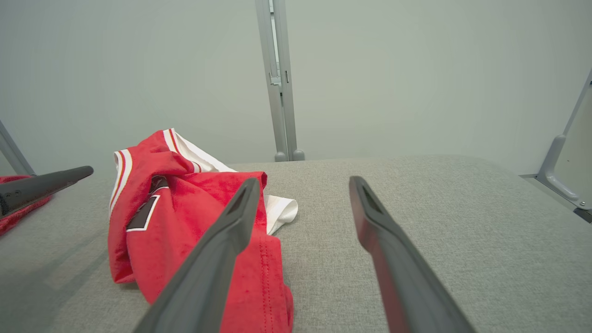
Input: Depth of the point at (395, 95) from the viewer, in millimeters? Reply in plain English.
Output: The camera is separated from the point at (395, 95) by 640 mm.
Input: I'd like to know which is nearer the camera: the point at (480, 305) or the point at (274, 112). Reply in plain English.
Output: Depth-wise, of the point at (480, 305) and the point at (274, 112), the nearer is the point at (480, 305).
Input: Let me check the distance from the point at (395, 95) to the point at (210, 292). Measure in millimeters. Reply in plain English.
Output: A string stretched from the point at (395, 95) to the point at (210, 292) would measure 692 mm.
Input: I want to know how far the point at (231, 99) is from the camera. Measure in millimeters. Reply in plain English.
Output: The point at (231, 99) is at a depth of 655 mm.
